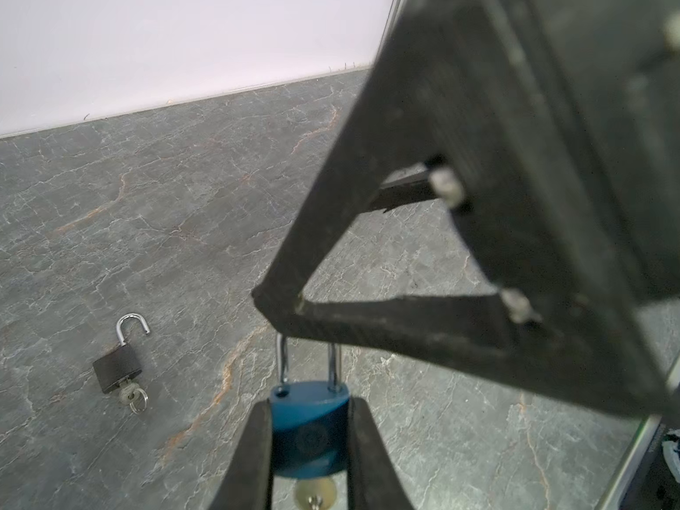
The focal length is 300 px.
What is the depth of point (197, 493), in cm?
23.6
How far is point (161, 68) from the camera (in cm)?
50.2
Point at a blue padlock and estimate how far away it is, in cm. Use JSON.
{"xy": [307, 430], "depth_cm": 8.8}
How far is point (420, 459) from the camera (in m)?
0.27
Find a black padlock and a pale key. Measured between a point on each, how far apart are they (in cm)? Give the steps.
Black padlock: at (117, 366), depth ≈ 26.8 cm
Pale key: at (316, 493), depth ≈ 9.5 cm
Difference across the image ≈ 17.5 cm
Depth difference = 26.8 − 9.5 = 17.3 cm
Total distance = √(difference across the image² + depth difference²) = √(17.5² + 17.3²) = 24.6 cm
